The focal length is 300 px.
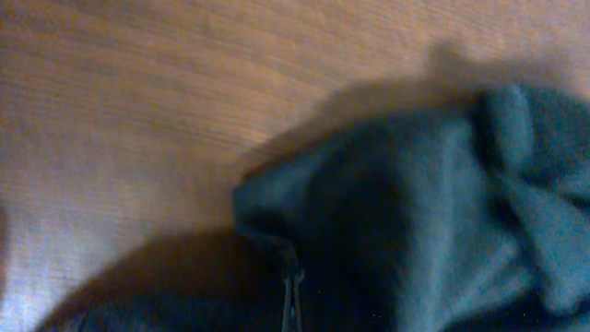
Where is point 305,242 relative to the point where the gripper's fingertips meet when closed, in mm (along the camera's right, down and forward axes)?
(4, -8, 6)

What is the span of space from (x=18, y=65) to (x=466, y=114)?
0.141 meters

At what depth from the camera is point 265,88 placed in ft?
0.314

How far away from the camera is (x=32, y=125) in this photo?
8.5 cm

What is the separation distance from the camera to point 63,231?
91 mm

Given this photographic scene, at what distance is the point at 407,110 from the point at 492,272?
65 mm

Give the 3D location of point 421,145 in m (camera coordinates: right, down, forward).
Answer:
(0.041, -0.007, 0.098)

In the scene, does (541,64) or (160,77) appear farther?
(541,64)

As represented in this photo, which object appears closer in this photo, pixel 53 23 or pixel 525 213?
pixel 53 23

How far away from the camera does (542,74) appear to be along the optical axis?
11.5cm

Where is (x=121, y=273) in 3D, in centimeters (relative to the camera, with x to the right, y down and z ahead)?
(-5.7, 3.5, 9.7)

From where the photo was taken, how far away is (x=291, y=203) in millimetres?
101

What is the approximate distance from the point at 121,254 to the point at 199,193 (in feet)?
0.105

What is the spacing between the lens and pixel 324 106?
0.101 metres

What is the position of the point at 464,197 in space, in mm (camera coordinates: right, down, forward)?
(60, 11, 106)

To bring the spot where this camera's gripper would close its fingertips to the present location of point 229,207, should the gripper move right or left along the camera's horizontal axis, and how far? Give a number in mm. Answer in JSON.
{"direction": "left", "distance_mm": 21}

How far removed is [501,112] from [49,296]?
16.3 cm

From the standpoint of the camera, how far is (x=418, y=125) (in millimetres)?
101

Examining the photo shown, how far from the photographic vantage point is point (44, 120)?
0.085m

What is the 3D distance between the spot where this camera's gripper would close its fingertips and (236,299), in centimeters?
2.7

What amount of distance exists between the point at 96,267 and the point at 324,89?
94 millimetres

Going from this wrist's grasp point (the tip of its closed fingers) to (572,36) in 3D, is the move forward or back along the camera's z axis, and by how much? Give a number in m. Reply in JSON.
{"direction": "forward", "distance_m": 0.020}

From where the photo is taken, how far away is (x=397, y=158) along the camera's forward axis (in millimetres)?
96

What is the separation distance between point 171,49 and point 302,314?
0.080 m
